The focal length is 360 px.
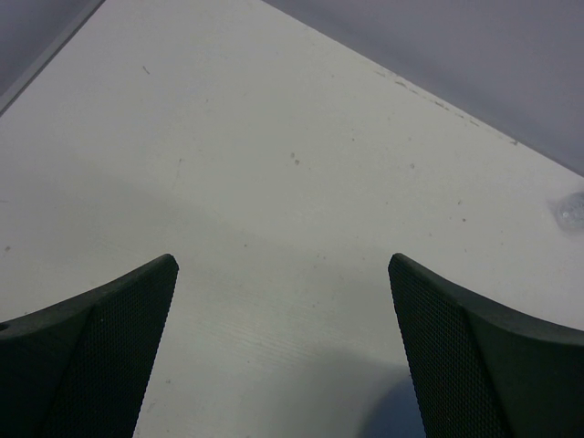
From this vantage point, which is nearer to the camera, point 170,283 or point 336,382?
point 170,283

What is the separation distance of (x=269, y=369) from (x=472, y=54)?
546 millimetres

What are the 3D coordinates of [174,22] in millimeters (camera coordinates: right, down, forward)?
(-167, -270, 476)

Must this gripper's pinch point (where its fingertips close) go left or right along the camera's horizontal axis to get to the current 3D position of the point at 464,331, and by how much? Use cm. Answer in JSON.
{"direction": "right", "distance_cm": 4.9}

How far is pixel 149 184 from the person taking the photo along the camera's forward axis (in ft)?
1.273

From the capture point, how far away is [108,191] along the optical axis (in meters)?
0.372

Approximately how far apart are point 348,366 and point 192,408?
0.166 m

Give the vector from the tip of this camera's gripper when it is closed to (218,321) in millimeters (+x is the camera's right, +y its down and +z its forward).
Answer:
(-73, 77, 214)

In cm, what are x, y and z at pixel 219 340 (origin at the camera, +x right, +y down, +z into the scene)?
(-7.9, 11.9, 35.6)

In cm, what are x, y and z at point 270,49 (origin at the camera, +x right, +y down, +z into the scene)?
(-4.0, -25.0, 51.3)

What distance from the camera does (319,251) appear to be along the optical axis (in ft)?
1.398

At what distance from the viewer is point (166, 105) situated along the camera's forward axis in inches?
16.88

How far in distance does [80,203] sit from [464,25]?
0.563 metres

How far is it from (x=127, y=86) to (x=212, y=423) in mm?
383

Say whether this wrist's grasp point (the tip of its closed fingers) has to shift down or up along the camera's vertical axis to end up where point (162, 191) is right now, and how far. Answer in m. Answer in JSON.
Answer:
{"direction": "up", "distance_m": 0.058}

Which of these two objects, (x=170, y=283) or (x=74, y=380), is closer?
(x=74, y=380)

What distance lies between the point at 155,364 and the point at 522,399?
335 mm

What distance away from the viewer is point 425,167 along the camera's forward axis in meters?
0.530

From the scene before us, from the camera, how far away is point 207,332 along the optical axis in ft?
1.164

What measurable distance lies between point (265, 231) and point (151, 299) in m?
0.284

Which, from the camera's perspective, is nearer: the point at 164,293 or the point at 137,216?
the point at 164,293

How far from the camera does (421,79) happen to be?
23.54 inches

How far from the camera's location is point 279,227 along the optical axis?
42.0 cm

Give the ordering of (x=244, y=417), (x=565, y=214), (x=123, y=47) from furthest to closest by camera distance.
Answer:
(x=565, y=214) > (x=123, y=47) > (x=244, y=417)

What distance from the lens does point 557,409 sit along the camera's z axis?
55 mm

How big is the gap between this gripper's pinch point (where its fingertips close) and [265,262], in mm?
254

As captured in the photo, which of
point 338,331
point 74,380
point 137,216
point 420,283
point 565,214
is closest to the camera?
point 74,380
